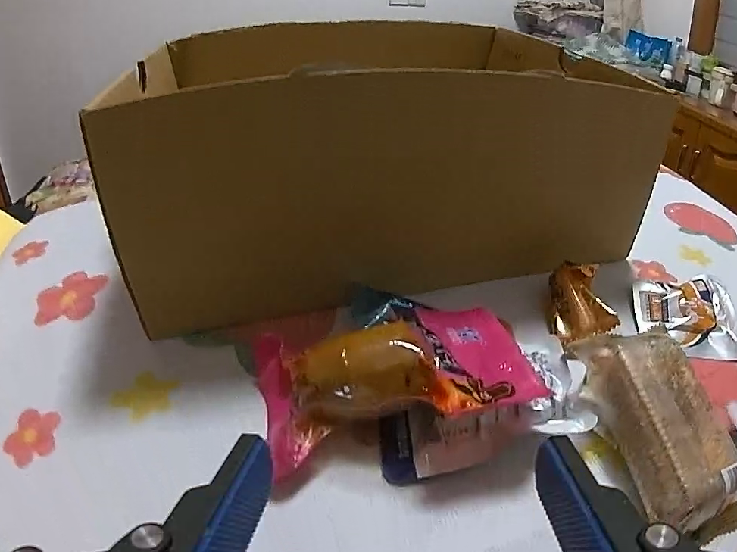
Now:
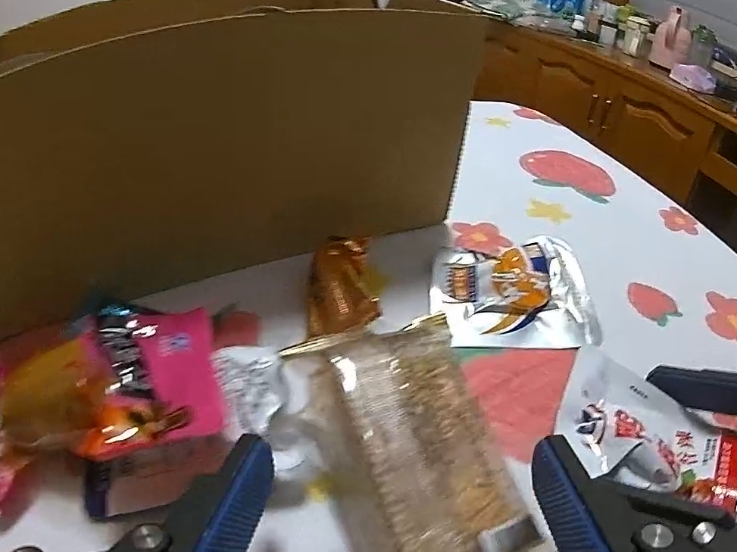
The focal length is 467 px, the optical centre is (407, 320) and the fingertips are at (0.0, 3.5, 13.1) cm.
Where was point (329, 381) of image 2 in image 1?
[604, 367]
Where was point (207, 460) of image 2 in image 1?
[510, 427]
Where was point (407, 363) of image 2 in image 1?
[662, 355]
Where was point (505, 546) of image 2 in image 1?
[733, 481]
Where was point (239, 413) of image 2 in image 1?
[540, 390]
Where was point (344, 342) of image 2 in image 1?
[613, 339]
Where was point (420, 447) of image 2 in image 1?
[681, 411]
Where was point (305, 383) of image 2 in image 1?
[583, 369]
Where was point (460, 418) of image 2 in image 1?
[697, 393]
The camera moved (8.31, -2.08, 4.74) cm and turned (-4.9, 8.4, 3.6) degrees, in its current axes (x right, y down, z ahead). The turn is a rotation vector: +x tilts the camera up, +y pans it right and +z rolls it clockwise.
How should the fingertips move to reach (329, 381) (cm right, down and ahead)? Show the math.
Same point in image 1: (604, 367)
Lens distortion: too large to triangulate
Depth ≈ 14.3 cm
Right of the camera = (x − centre x) × depth / focal length = (329 − 407) × 14.3 / 467 = -2.4 cm
Down from the camera = (y − centre y) × depth / focal length = (381 − 320) × 14.3 / 467 = 1.9 cm
Offset = (right, down, depth) − fingertips = (-2.4, 1.9, 14.3) − (0.0, 3.5, 13.1) = (-2.4, -1.6, 1.2) cm
If I closed now, would that point be between the fingertips? no
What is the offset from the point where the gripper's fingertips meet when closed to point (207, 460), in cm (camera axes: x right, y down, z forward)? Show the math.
Same point in image 1: (510, 427)
Lens distortion: too large to triangulate
Depth ≈ 13.7 cm
Right of the camera ≈ -6.5 cm
Down from the camera ≈ 4.5 cm
Offset = (right, down, depth) − fingertips = (-6.5, 4.5, 13.7) − (0.0, 3.5, 13.1) = (-6.5, 1.0, 0.6) cm
If I closed now, would that point be between the fingertips? no
